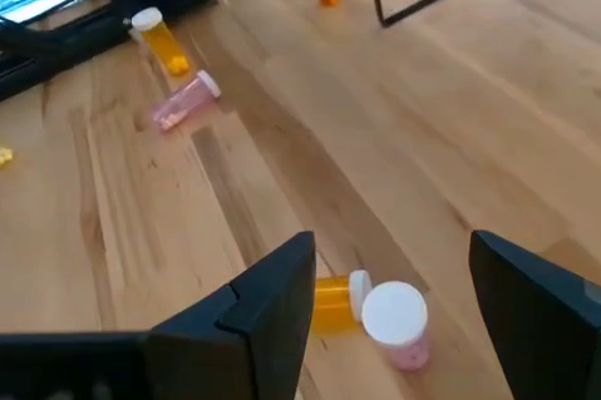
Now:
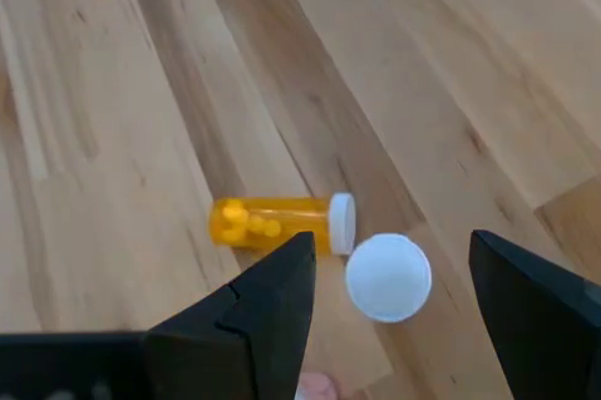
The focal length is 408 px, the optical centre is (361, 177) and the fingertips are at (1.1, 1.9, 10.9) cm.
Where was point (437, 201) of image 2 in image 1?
[436, 268]
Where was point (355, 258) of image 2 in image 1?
[366, 307]
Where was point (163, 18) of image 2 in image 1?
[215, 158]
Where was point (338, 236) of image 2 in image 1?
[357, 305]
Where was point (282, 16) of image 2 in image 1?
[305, 148]
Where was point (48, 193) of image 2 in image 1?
[123, 301]
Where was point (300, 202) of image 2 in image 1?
[325, 281]
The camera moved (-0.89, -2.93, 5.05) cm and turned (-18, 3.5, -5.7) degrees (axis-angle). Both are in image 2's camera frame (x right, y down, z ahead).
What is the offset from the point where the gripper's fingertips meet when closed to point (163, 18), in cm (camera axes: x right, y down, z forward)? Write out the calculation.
In image 1: (215, 158)
Lens distortion: small
Corrected for the turn = (215, 158) rotated by (18, -3.5, 5.7) degrees = (184, 3)
Shift in x = 184 − 163 = 21 px
Pixels from centre = 184 − 361 = -177 px
Depth = (focal length × move right − pixels from centre × move ahead) / shift = (408 × (-0.89) − (-177) × 5.05) / 21 = (-363.12 − (-893.85)) / 21 = 530.73 / 21 = 25.3 cm
Right of the camera ≈ -12.4 cm
Down from the camera ≈ -10.0 cm
From the fingertips = (right, down, depth) − fingertips = (-12.4, -10.0, 25.3) − (1.1, 1.9, 10.9) = (-13.5, -11.9, 14.4) cm
Between the fingers? no
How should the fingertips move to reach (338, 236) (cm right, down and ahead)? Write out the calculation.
In image 1: (357, 305)
Lens distortion: small
Corrected for the turn = (357, 305) rotated by (18, -3.5, 5.7) degrees = (327, 171)
Shift in y = 171 − 236 = -65 px
Pixels from centre = 171 − 177 = -6 px
Depth = (focal length × move down − pixels from centre × move ahead) / shift = (408 × (-2.93) − (-6) × 5.05) / (-65) = (-1195.44 − (-30.3)) / (-65) = -1165.14 / (-65) = 17.9 cm
Right of the camera = (x − centre x) × depth / focal length = (338 − 361) × 17.9 / 408 = -1.0 cm
Down from the camera = (y − centre y) × depth / focal length = (236 − 177) × 17.9 / 408 = 2.6 cm
From the fingertips = (right, down, depth) − fingertips = (-1.0, 2.6, 17.9) − (1.1, 1.9, 10.9) = (-2.1, 0.7, 7.0) cm
Between the fingers? no
